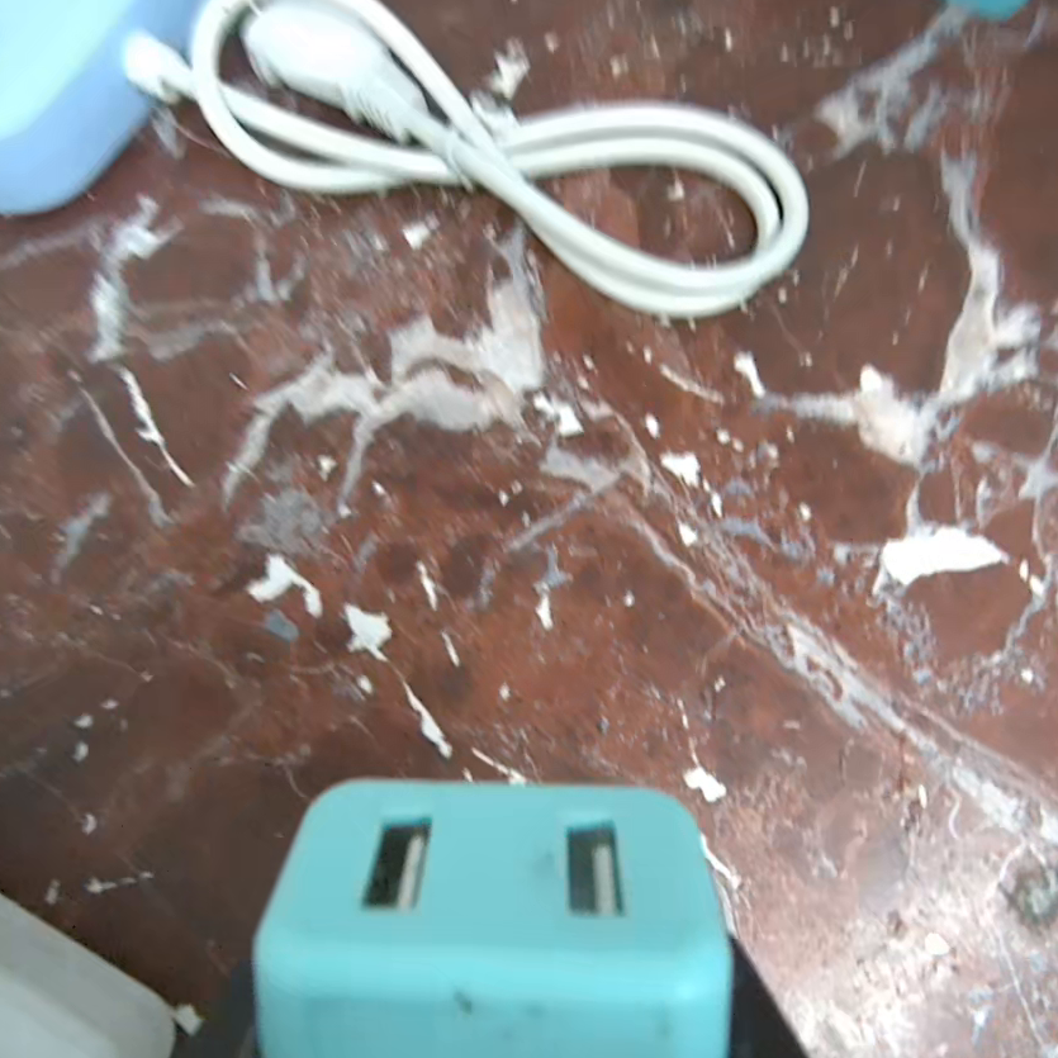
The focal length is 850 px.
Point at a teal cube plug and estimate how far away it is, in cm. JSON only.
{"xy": [492, 954], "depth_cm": 7.1}
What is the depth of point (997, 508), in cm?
20.1
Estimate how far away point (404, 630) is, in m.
0.196
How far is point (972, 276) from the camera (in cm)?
21.5
